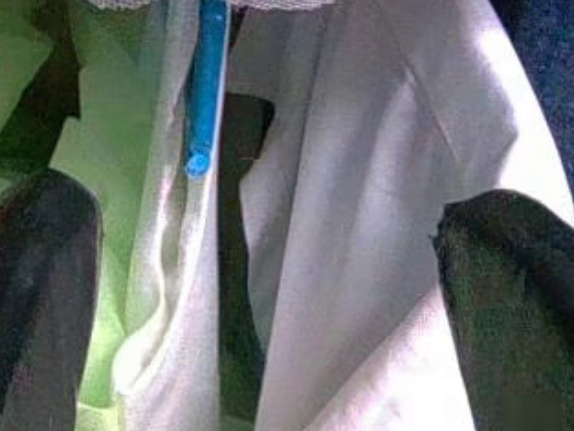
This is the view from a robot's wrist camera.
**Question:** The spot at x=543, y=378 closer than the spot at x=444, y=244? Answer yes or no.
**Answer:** Yes.

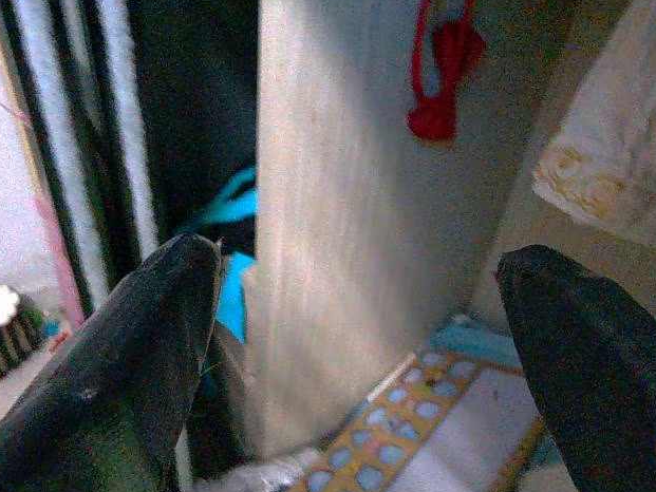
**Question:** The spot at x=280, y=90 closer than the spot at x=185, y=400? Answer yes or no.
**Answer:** No.

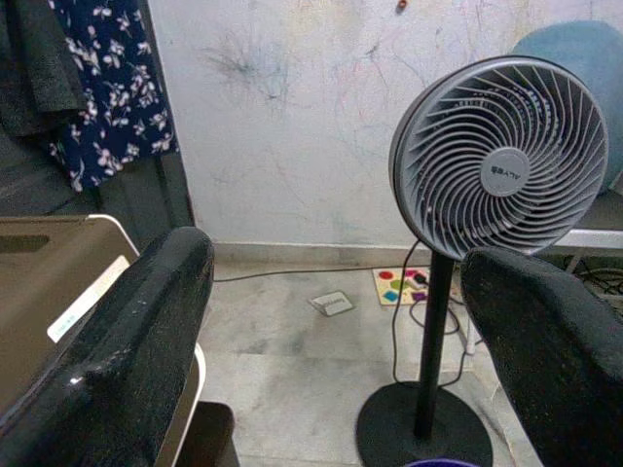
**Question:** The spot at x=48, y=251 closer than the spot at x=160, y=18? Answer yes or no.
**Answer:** Yes.

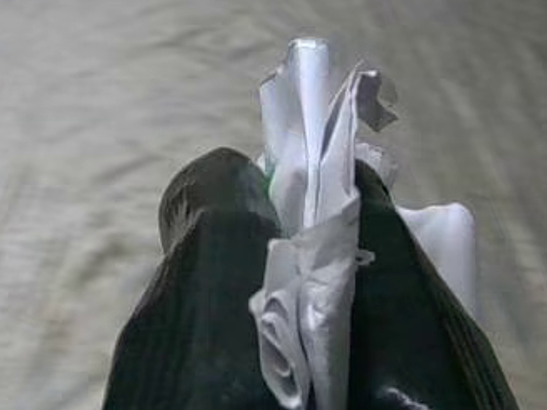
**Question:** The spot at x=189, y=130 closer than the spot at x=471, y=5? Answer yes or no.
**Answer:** Yes.

